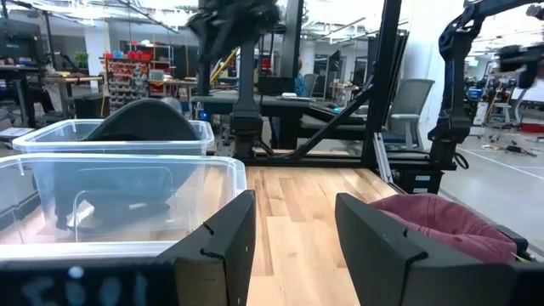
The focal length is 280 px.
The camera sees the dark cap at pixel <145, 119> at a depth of 16.9in.
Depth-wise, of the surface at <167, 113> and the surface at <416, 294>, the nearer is the surface at <416, 294>.
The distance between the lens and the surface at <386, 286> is 2.7in.
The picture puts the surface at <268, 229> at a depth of 16.8in.
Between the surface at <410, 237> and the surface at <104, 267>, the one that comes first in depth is the surface at <104, 267>.
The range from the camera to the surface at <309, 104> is 38.6in.
